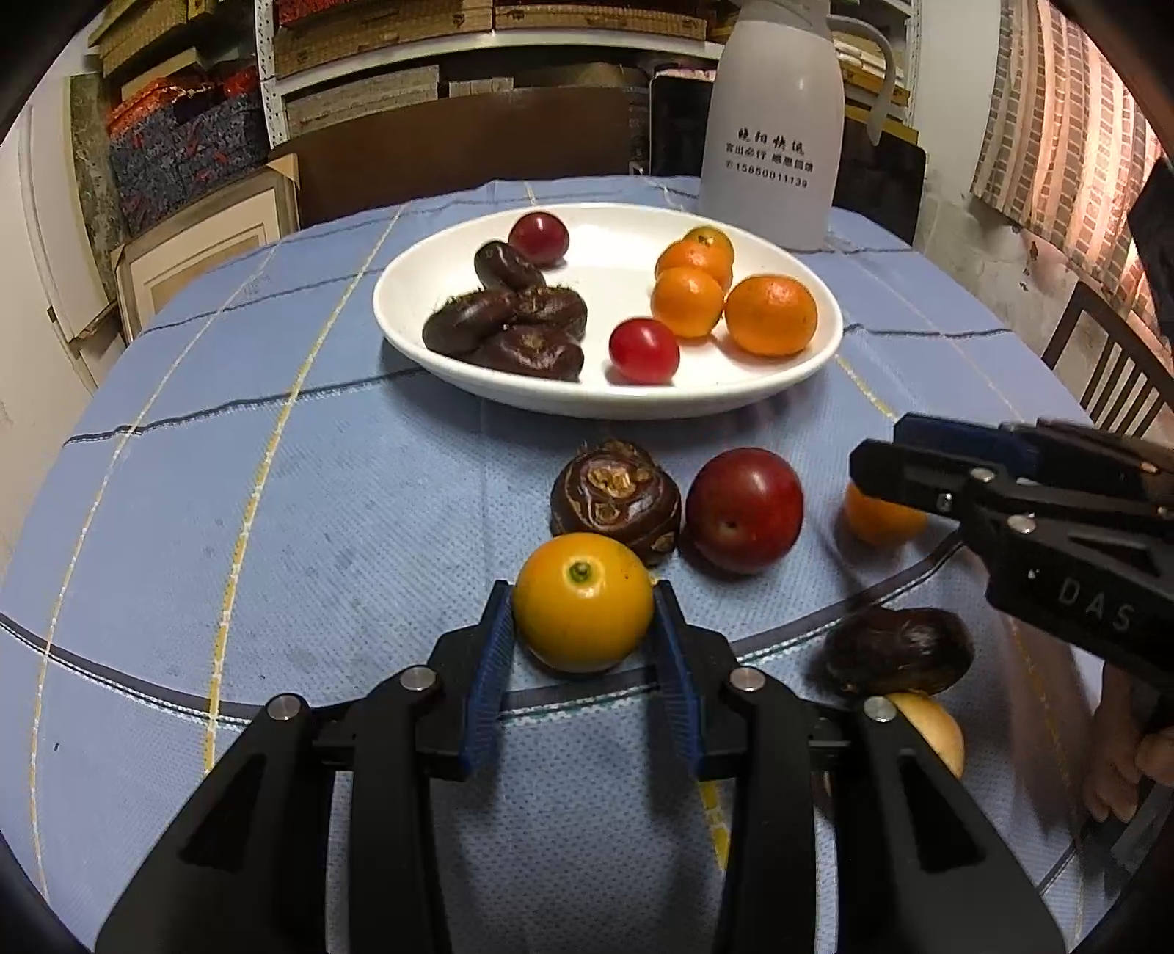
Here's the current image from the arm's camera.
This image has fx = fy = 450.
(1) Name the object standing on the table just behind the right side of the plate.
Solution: It is a pale jug with a handle and dark printed writing on it.
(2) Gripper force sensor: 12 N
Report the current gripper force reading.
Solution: 12 N
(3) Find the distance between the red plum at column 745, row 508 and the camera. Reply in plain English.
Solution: In this image, the depth of the red plum at column 745, row 508 is roughly 126 mm.
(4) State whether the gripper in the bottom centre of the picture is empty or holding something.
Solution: Holding something
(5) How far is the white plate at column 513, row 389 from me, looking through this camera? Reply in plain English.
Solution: In this image, the depth of the white plate at column 513, row 389 is roughly 148 mm.
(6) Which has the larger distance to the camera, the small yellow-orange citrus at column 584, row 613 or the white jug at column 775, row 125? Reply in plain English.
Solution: In this photo, of the small yellow-orange citrus at column 584, row 613 and the white jug at column 775, row 125, the more distant one is the white jug.
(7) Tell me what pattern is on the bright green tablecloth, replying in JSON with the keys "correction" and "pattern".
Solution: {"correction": "The tablecloth is blue, not bright green.", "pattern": "dark and yellow lines crossing in a check"}
